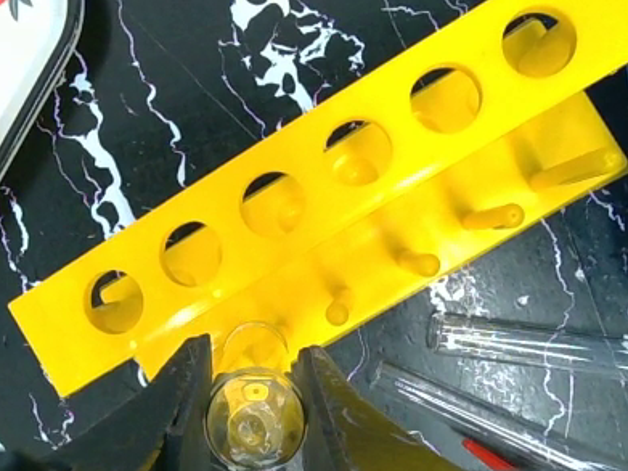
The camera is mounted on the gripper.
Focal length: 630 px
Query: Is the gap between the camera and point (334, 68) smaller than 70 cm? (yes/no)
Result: yes
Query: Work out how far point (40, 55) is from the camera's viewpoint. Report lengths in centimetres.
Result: Roughly 29.8 cm.
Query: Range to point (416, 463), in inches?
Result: Close to 3.1 in.
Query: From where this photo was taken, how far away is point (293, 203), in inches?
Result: About 8.4 in from the camera.
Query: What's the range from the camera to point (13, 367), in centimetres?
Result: It's 30.3 cm away.
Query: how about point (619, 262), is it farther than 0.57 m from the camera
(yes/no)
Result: no
